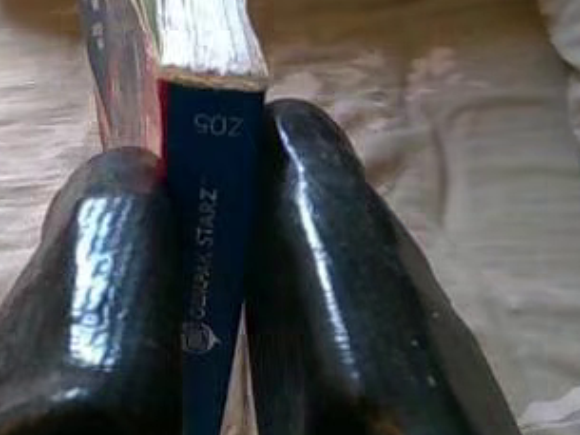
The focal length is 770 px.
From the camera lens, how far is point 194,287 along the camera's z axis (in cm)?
8.6

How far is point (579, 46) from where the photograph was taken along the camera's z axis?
61.2 cm

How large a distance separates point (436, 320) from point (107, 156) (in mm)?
37

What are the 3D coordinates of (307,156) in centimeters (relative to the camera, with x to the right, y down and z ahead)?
(0.1, -0.6, 7.9)

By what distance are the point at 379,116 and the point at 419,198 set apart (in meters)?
0.10

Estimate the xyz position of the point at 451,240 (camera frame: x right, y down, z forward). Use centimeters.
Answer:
(11.0, 1.6, 55.0)

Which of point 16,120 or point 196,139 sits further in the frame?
point 16,120

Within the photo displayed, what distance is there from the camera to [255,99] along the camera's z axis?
7.8 centimetres

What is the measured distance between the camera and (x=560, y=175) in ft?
1.92

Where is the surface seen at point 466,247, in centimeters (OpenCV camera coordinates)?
(11.9, 2.1, 54.4)

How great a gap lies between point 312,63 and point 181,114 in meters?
0.63

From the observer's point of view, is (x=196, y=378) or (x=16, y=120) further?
(x=16, y=120)

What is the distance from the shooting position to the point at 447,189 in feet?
1.93

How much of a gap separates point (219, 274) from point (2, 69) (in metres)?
0.69

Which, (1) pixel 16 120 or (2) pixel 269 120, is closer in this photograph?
(2) pixel 269 120

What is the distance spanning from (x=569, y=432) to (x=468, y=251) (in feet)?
0.46

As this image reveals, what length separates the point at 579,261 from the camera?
0.53 metres

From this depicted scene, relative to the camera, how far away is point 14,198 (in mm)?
582

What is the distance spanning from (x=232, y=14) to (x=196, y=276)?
31 mm

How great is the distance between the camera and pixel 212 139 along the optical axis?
0.258 ft

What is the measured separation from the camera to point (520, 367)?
0.47 m
